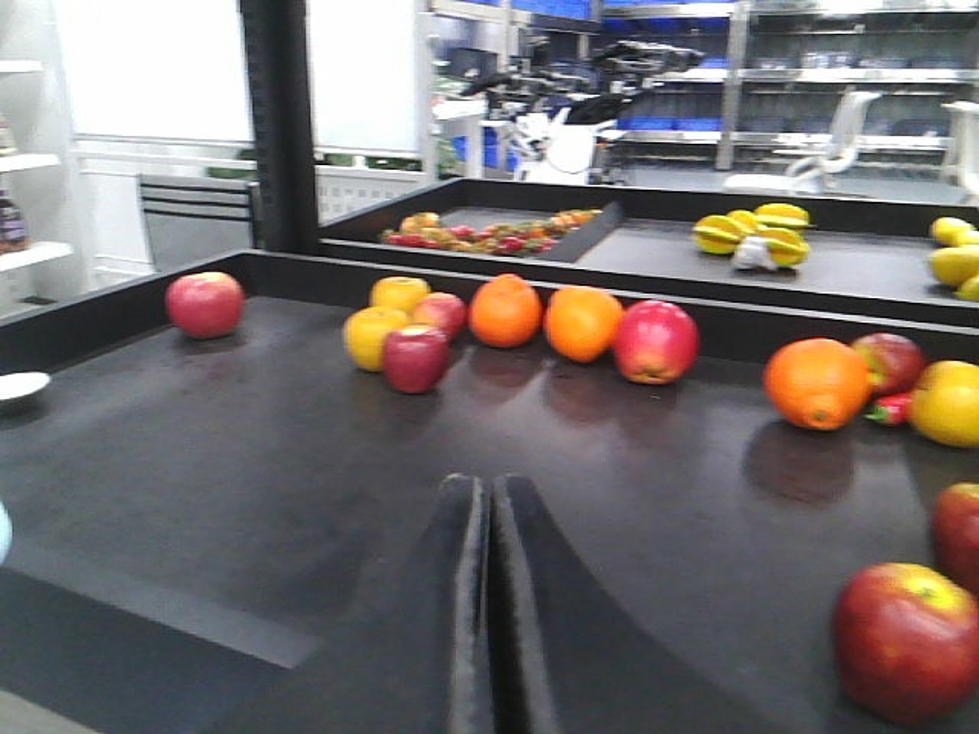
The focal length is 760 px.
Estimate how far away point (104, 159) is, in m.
2.308
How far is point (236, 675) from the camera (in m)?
0.406
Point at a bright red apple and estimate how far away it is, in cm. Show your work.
Location: (658, 337)
Opposite edges: (614, 341), (698, 341)
Size in pixels = 698 − 614 = 84 px
Physical size ≈ 9.4 cm
Distance = focal length × physical size ÷ size in pixels = 760 × 9.4 ÷ 84 = 85.0 cm
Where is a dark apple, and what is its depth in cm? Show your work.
Location: (895, 360)
Opposite edges: (879, 333), (907, 390)
Size in pixels = √((907 − 879)² + (390 − 333)²) = 64 px
Physical size ≈ 6.8 cm
Distance = focal length × physical size ÷ size in pixels = 760 × 6.8 ÷ 64 = 80.8 cm
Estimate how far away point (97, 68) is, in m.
2.163
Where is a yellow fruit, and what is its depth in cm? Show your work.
Location: (943, 413)
Opposite edges: (943, 361), (943, 442)
Size in pixels = 442 − 361 = 81 px
Physical size ≈ 7.8 cm
Distance = focal length × physical size ÷ size in pixels = 760 × 7.8 ÷ 81 = 73.2 cm
